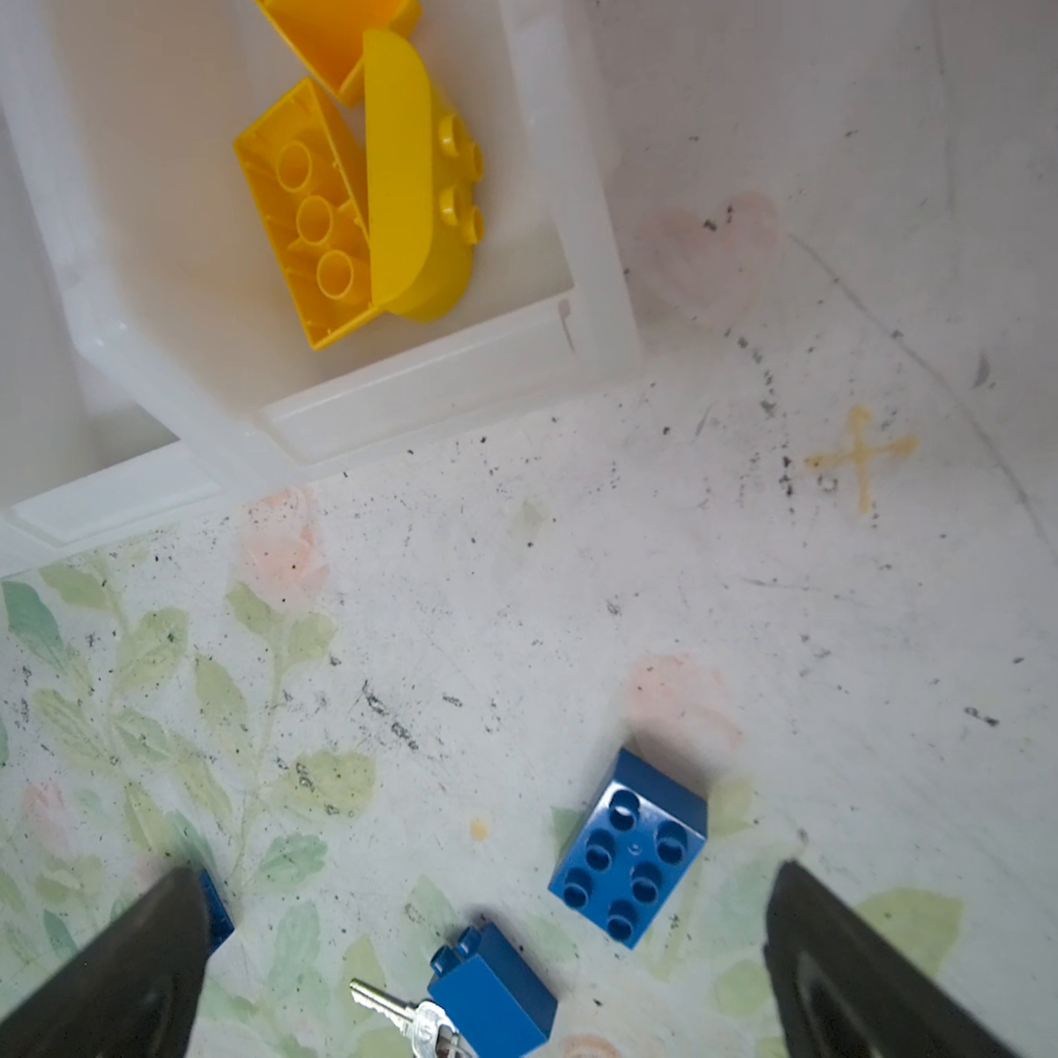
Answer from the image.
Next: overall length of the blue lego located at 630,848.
Around 5.1cm long.

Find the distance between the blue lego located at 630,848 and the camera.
About 18.5cm.

